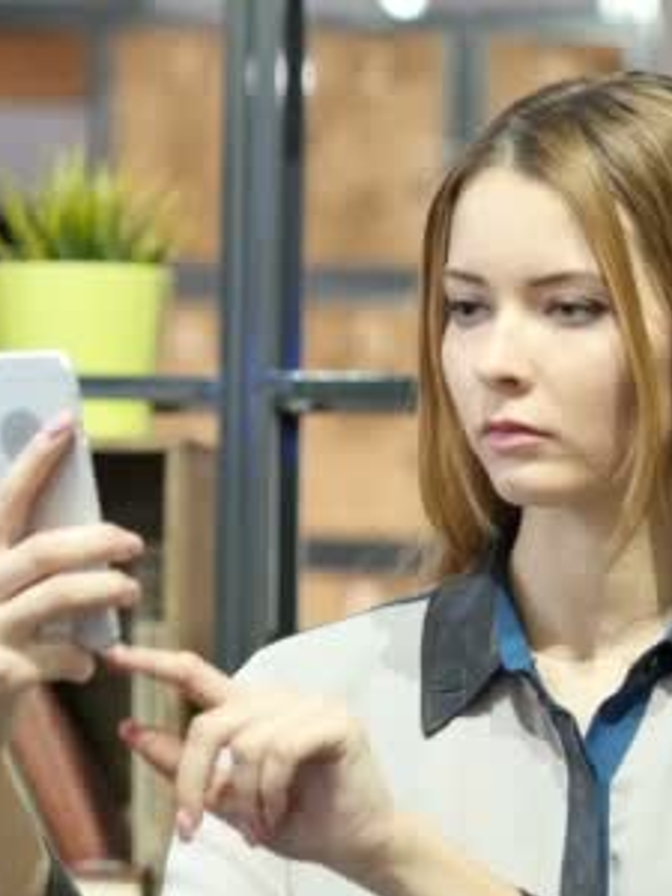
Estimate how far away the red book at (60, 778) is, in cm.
243.0
